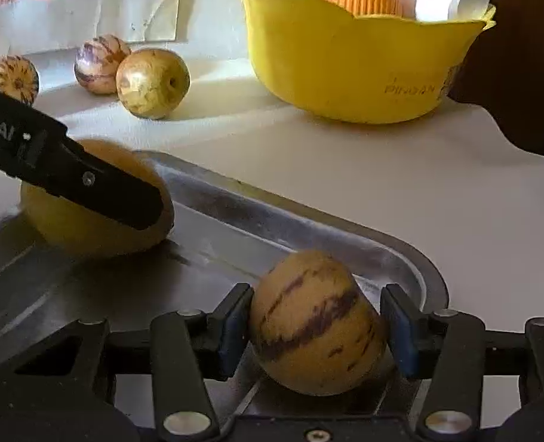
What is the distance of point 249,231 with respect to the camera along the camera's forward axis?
0.224 meters

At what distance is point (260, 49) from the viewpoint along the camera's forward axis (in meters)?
0.309

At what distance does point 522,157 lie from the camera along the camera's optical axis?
0.314 m

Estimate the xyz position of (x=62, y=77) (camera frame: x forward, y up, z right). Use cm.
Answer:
(35.9, 12.5, -19.3)

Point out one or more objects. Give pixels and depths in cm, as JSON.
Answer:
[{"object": "metal tray", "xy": [254, 206], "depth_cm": 22.5}, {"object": "striped yellow fruit", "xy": [317, 322], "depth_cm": 11.2}]

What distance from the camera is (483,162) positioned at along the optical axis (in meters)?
0.303

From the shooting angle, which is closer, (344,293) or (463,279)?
(344,293)

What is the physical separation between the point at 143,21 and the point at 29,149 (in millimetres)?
312

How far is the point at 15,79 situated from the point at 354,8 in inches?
9.99

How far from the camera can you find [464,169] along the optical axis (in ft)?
0.961

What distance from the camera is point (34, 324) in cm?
16.8

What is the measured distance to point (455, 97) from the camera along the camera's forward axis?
39.7 centimetres

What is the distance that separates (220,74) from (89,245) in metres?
0.256

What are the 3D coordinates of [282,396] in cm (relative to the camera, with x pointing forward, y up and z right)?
(15.2, -6.3, 0.3)

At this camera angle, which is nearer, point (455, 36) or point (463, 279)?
point (463, 279)

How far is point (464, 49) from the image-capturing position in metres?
0.281

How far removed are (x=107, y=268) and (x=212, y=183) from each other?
72 mm

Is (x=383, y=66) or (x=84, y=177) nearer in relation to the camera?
(x=84, y=177)
